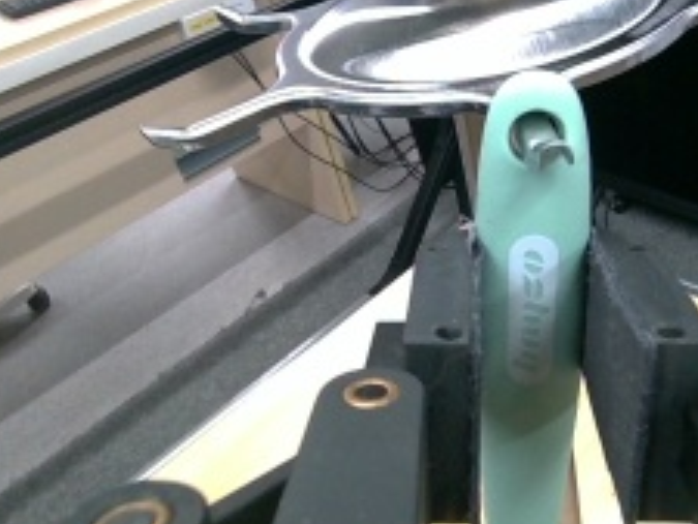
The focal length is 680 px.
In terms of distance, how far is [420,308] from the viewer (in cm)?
8.4

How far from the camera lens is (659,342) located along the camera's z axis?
7.2cm

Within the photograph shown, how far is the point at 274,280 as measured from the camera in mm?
1855

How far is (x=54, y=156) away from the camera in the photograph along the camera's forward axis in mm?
1446

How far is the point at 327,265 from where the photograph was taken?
6.095 ft

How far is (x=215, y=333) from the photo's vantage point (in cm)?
174.3

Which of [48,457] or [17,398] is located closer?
[48,457]

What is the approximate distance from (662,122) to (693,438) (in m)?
1.574

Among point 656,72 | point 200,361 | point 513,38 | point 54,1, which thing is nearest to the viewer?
point 513,38

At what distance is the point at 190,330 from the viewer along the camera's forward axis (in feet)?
5.831

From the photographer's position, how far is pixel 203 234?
2141 mm

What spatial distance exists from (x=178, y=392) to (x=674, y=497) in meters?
1.606

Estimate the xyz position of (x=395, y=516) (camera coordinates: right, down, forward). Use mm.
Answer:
(4, 21, 55)

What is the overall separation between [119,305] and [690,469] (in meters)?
1.976

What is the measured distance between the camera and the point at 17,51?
132.2 centimetres

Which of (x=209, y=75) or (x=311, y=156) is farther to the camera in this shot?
(x=311, y=156)

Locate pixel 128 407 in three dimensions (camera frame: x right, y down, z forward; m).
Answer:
(-0.482, 0.325, 1.614)

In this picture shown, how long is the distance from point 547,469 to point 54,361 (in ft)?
6.090

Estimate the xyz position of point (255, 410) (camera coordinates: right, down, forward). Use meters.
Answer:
(-0.079, 0.131, 0.618)

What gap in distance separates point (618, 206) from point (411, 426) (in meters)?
1.890

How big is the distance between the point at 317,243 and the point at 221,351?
1.419ft

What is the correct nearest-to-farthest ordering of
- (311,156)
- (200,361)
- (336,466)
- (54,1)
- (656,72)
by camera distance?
(336,466)
(656,72)
(54,1)
(200,361)
(311,156)

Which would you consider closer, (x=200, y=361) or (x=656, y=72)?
(x=656, y=72)
